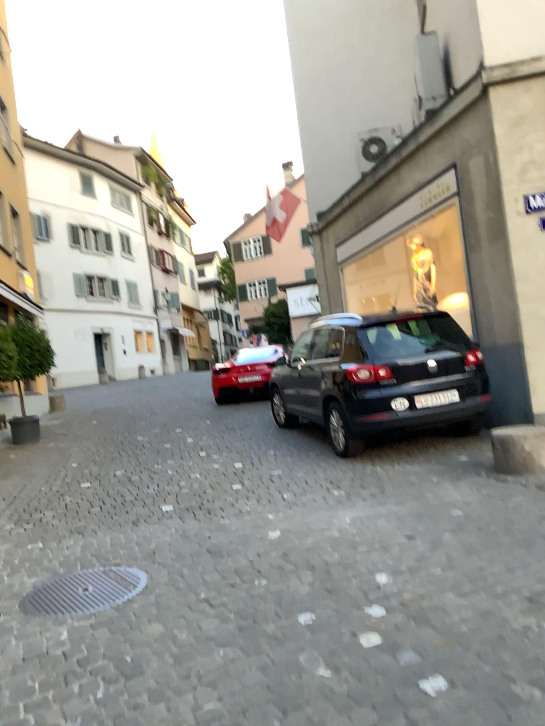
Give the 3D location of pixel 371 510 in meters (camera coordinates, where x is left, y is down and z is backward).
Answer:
(-0.81, 1.25, -4.80)

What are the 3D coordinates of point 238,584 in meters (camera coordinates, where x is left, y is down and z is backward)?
(0.19, 1.32, -3.43)

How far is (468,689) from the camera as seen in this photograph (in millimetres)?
2285

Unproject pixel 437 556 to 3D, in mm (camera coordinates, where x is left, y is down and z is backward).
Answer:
(-1036, 1255, -3725)

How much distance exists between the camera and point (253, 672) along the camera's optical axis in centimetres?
250

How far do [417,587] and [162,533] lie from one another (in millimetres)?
2071

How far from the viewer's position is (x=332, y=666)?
8.20ft

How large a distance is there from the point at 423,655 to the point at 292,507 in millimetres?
2486

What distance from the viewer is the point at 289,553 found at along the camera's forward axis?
390cm

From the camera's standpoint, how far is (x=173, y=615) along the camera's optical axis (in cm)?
309

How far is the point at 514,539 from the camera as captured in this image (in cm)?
397

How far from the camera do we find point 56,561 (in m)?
4.11

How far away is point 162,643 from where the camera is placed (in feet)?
9.20

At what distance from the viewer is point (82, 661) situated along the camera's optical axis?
8.87ft
